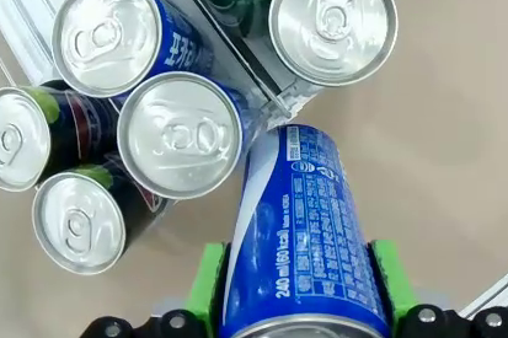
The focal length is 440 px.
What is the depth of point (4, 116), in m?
0.186
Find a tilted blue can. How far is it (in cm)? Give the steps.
Location: (297, 232)
Opposite edges: (226, 269), (373, 269)
Apparent size = 373 - 226 = 147 px
Actual size ≈ 4.3 cm
Depth = focal length × actual size / apparent size = 440 × 4.3 / 147 = 12.9 cm
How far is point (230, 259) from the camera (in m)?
0.134
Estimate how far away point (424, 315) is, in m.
0.103
